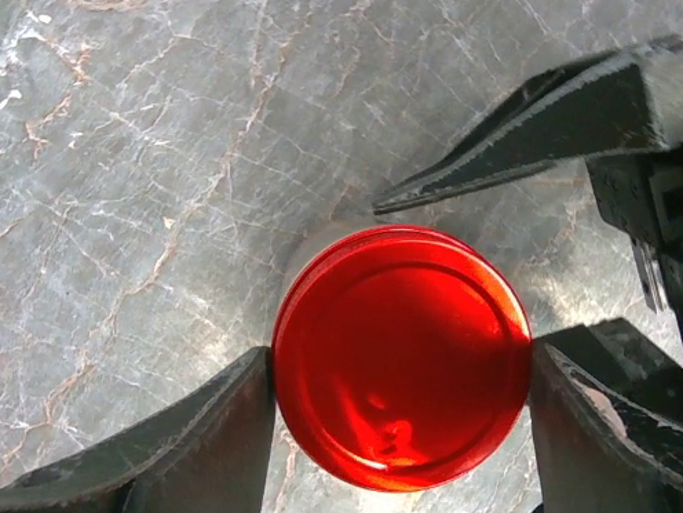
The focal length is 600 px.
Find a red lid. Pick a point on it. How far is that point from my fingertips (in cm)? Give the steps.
Where the fingertips would meet: at (402, 360), depth ≈ 14.9 cm
Red lid: at (402, 331), depth ≈ 13.6 cm
Ahead = object depth - fingertip depth = 13.6 - 14.9 = -1.3 cm
Right of the fingertips ≈ 0.0 cm
Down from the fingertips ≈ -0.8 cm
Total distance = sqrt(ahead^2 + right^2 + down^2) = sqrt((-1.3)^2 + 0.0^2 + (-0.8)^2) = 1.5 cm
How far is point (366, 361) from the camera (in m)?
0.135
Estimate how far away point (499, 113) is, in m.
0.216
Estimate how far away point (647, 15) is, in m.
0.266
